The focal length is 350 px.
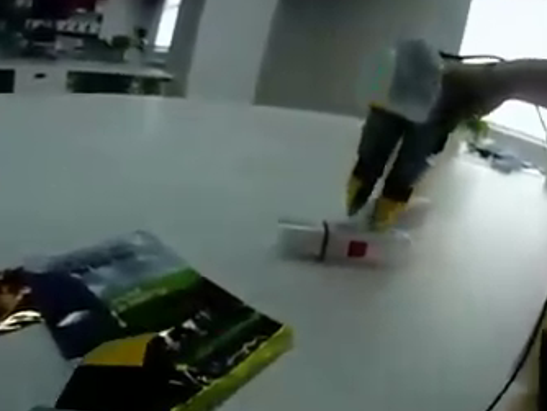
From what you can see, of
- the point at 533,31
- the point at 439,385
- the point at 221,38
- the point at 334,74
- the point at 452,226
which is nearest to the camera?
the point at 439,385

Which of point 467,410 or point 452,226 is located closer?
point 467,410

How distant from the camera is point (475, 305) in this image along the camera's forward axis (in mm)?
259

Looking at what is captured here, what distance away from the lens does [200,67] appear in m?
2.843

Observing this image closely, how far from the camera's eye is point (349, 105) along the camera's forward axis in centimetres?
304.6

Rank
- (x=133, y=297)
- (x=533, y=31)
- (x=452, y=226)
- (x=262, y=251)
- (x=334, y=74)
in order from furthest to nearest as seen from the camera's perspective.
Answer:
(x=334, y=74) > (x=533, y=31) > (x=452, y=226) > (x=262, y=251) > (x=133, y=297)

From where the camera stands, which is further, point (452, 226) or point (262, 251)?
point (452, 226)

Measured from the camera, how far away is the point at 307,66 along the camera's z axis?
11.111ft

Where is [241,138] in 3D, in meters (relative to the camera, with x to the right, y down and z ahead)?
(-0.069, -0.138, 0.718)

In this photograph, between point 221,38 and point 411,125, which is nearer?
point 411,125

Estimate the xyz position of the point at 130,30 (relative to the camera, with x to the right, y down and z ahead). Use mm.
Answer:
(-2371, -2601, 4608)

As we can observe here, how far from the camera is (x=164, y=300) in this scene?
216 mm

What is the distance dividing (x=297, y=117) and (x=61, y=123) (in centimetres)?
84.0

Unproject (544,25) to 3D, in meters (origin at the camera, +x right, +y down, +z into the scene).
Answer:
(1.859, -1.281, 1.649)

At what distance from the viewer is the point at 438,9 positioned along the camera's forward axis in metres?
2.269

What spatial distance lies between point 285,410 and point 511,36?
2753 mm

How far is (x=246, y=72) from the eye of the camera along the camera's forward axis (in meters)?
3.113

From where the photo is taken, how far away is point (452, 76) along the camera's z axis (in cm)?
28.3

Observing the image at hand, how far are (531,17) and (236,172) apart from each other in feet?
8.473

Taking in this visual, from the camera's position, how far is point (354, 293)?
263 millimetres

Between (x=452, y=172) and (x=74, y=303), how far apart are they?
2.880ft

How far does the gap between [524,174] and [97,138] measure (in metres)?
1.444

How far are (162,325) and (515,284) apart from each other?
336 mm
